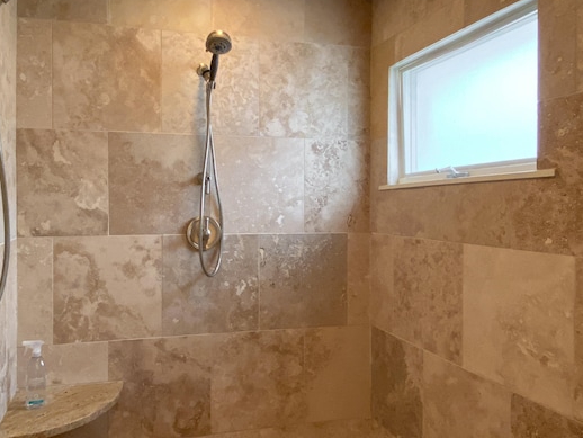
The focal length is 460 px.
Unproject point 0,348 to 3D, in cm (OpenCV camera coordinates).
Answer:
(-104, 46, 161)

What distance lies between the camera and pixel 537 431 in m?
1.43

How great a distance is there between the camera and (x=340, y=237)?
2.31 metres

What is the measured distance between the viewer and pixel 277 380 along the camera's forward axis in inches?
87.4

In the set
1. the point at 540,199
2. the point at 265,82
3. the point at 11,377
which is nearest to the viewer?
the point at 540,199

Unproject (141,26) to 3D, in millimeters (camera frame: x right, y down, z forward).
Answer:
(-661, -846, 2014)

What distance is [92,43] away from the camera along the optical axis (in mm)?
1959

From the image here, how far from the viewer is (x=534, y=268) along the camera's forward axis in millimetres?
1453

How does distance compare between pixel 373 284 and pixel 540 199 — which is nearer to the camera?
pixel 540 199

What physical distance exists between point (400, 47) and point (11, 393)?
7.25 ft

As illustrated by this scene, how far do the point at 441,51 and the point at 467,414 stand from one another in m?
1.43

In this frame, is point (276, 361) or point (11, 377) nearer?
point (11, 377)

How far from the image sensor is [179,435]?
2.09 metres

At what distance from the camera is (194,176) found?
2086 mm

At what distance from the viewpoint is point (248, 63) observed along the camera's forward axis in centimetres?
215

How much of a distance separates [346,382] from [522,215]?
1.25m

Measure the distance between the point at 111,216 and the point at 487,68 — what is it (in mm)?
1638

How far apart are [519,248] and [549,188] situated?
0.21 m

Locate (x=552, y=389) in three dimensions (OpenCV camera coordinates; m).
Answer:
(0.76, 0.50, 1.39)

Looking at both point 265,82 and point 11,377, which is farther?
point 265,82

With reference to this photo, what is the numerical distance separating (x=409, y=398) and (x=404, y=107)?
1.31 metres

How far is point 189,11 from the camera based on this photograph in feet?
6.81

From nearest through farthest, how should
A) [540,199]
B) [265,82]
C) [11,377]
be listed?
[540,199], [11,377], [265,82]
